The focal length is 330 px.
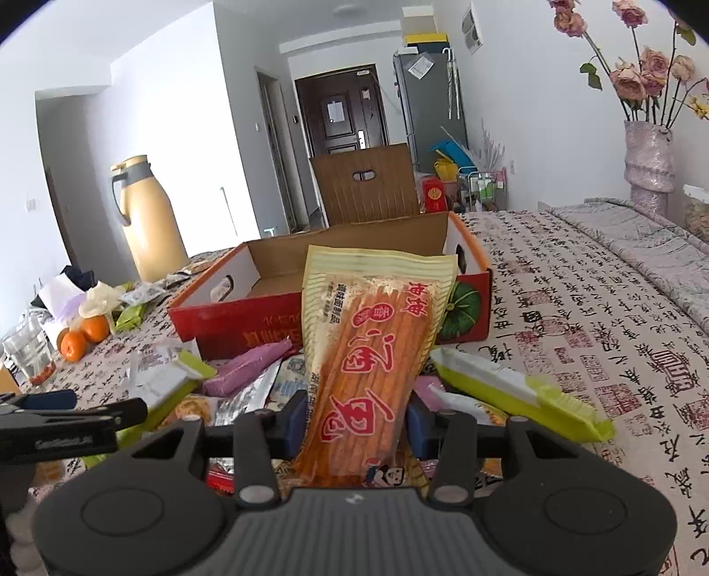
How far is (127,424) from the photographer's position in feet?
0.546

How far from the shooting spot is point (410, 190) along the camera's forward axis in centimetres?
120.6

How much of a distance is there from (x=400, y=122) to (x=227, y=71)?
2643 mm

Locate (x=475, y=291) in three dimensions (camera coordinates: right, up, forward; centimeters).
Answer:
(10.0, 2.4, 26.3)

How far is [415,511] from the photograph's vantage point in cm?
5.1

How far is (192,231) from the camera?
280.7 cm

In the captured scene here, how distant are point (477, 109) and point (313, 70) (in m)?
2.953

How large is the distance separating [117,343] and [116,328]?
4.3 centimetres

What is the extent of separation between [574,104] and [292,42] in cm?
418.2

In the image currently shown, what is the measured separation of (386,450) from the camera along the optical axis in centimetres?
11.4

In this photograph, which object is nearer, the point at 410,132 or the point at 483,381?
the point at 483,381

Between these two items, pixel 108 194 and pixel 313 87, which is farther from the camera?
pixel 313 87

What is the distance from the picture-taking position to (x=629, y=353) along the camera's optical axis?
0.224 m

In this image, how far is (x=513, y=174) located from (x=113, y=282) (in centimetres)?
421.2

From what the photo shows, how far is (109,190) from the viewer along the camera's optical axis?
2.607m

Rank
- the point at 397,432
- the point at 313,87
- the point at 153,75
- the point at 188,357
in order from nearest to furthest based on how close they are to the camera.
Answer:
1. the point at 397,432
2. the point at 188,357
3. the point at 153,75
4. the point at 313,87

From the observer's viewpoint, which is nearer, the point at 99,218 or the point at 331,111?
the point at 99,218

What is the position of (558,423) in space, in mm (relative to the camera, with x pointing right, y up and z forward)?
(119, -61, 161)

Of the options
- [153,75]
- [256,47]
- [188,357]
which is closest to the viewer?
[188,357]

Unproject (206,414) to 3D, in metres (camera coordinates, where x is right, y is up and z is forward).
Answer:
(-0.112, -0.071, 0.223)

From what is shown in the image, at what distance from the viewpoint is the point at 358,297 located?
0.170 m

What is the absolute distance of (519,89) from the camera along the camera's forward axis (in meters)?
1.212

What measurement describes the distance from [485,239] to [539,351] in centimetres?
31.4
